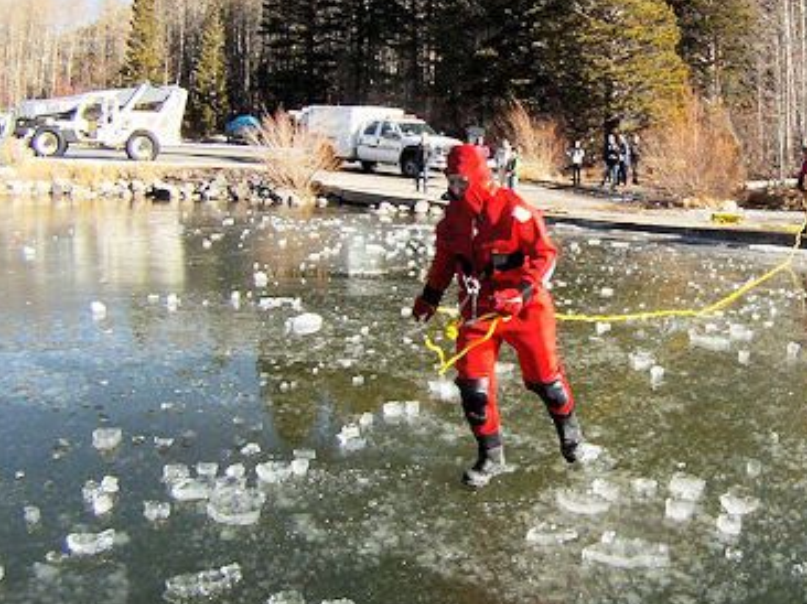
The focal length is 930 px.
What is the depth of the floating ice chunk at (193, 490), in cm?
460.5
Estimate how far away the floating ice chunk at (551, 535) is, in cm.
432.0
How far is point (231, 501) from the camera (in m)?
4.504
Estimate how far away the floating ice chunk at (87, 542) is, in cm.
401.2
